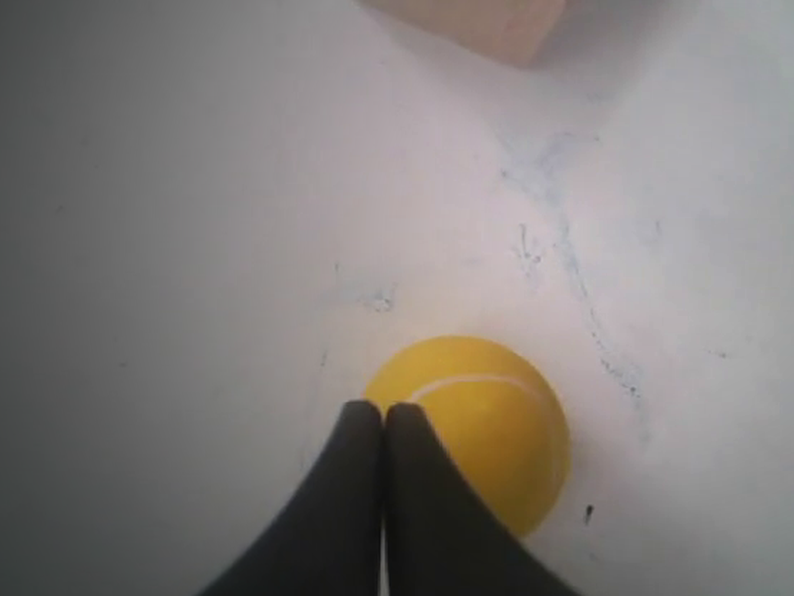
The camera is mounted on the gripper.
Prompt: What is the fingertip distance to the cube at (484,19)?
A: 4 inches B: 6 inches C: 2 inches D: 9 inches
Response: B: 6 inches

